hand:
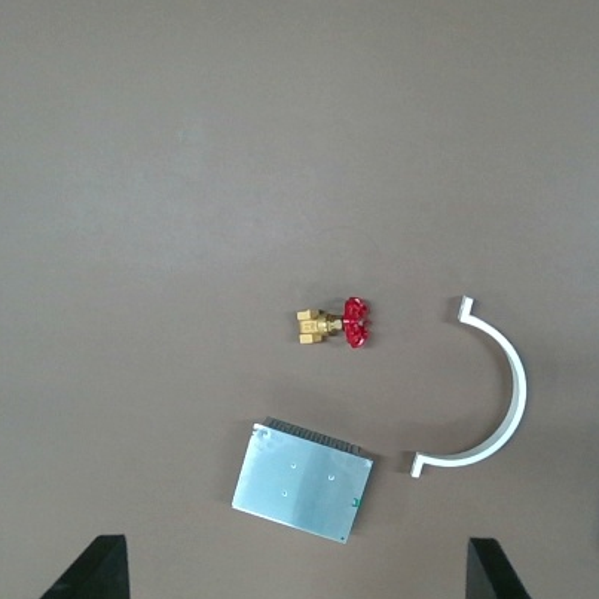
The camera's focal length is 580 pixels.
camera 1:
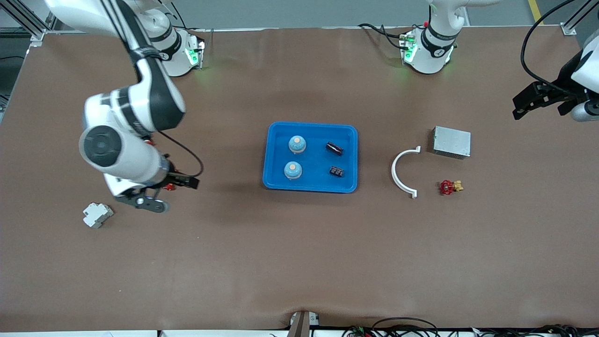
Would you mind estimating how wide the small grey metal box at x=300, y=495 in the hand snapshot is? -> 5 inches.
